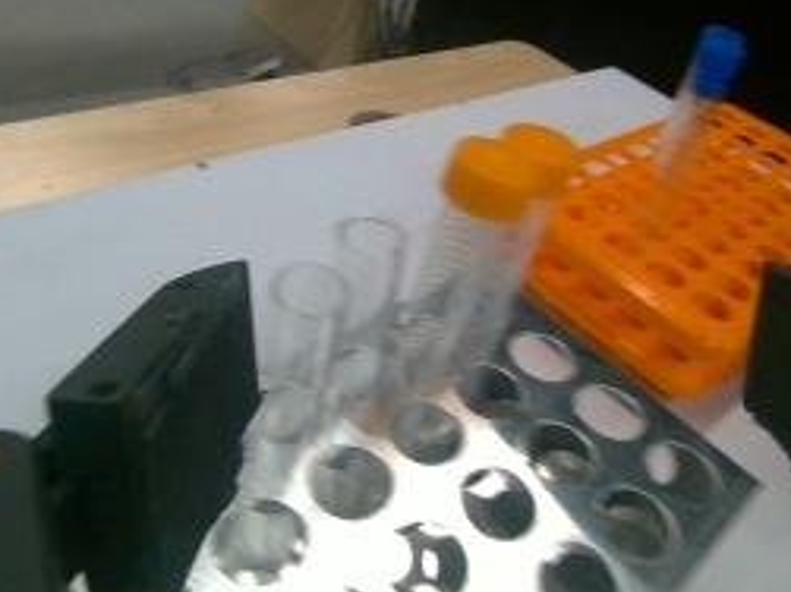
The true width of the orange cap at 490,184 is 2.0 centimetres.
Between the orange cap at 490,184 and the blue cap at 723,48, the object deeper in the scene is the blue cap.
